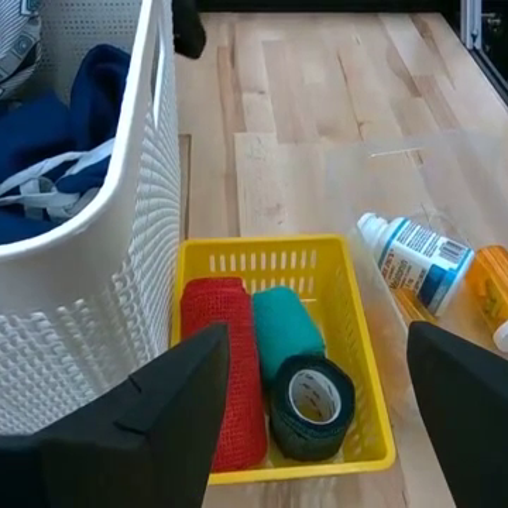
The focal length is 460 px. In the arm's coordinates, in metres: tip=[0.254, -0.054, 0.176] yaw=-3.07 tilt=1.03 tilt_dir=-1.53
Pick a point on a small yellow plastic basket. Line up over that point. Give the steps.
Small yellow plastic basket: at (369, 354)
Where the gripper would land: below the picture
Error right in the picture ≈ 0.049 m
Error up in the picture ≈ 0.073 m
Picture right, in the arm's axes = (cos(yaw), sin(yaw)) = (cos(-3.07), sin(-3.07)) = (-0.997, -0.072)
Picture up, in the arm's axes = (-sin(yaw), cos(yaw)) = (0.072, -0.997)
Move = error right × picture right + error up × picture up = 0.049 × (-0.997, -0.072) + 0.073 × (0.072, -0.997) = (-0.044, -0.076) m
Goal = tip + move = (0.254, -0.054) + (-0.044, -0.076) = (0.210, -0.130) m
Length of the move = √((-0.044)² + (-0.076)²) = 0.088 m
Already lined up (within 0.02 m)? 0.088 ≥ 0.02, so no
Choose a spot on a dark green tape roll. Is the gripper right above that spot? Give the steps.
Dark green tape roll: at (312, 404)
Where the gripper would land: below the picture
Error right in the picture ≈ 0.015 m
Error up in the picture ≈ 0.047 m
Picture right, in the arm's axes = (cos(yaw), sin(yaw)) = (cos(-3.07), sin(-3.07)) = (-0.997, -0.072)
Picture up, in the arm's axes = (-sin(yaw), cos(yaw)) = (0.072, -0.997)
Move = error right × picture right + error up × picture up = 0.015 × (-0.997, -0.072) + 0.047 × (0.072, -0.997) = (-0.012, -0.048) m
Goal = tip + move = (0.254, -0.054) + (-0.012, -0.048) = (0.242, -0.102) m
Length of the move = √((-0.012)² + (-0.048)²) = 0.049 m
Lined up (within 0.02 m)? 0.049 ≥ 0.02, so no
